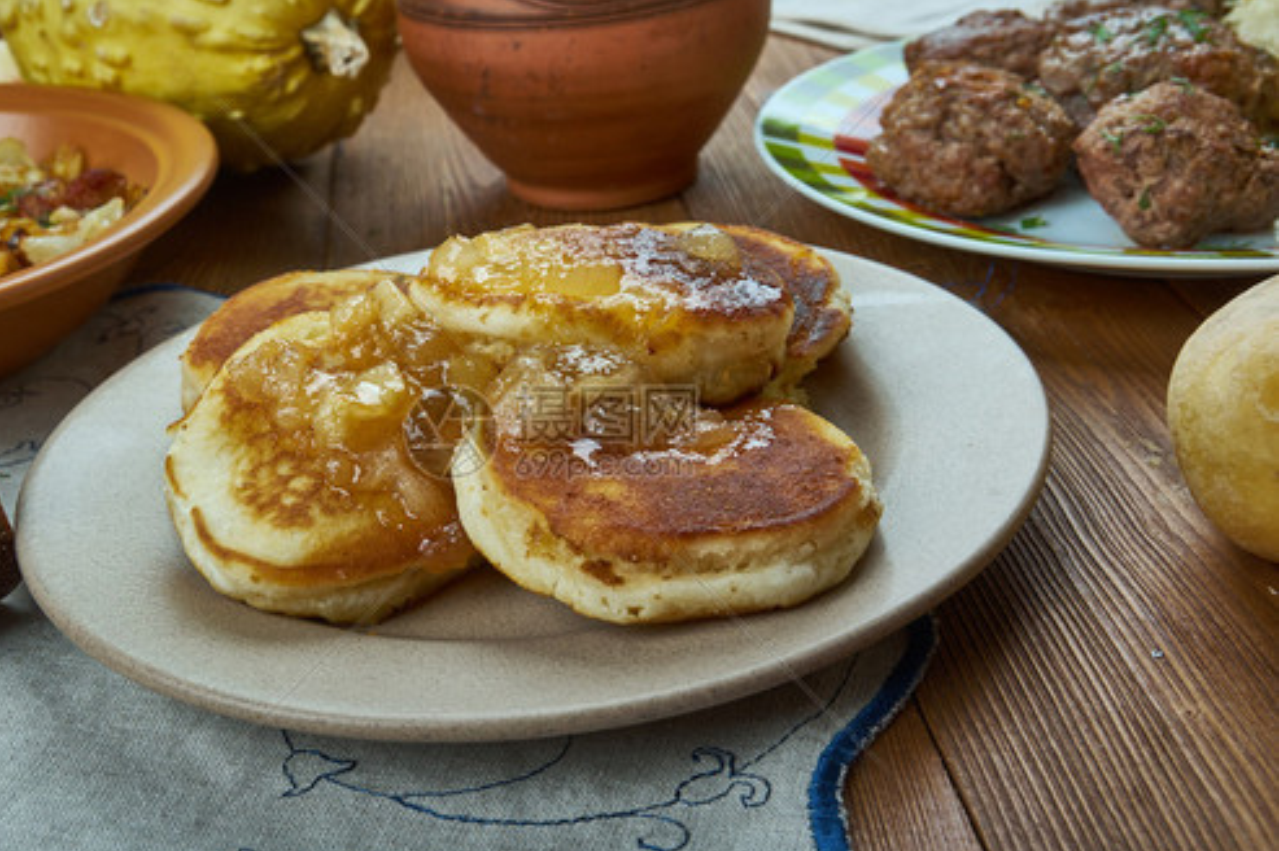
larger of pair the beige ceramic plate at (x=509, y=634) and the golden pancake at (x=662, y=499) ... The beige ceramic plate.
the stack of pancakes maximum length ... 16 cm.
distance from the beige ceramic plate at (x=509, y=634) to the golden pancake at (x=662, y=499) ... 5 cm.
